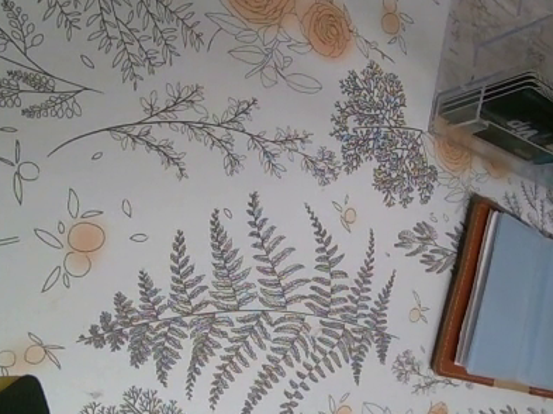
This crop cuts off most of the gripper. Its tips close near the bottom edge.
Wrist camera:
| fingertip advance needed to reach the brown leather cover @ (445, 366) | 0.17 m |
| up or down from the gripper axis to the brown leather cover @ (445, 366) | down |
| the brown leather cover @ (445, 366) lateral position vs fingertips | right by 0.08 m |
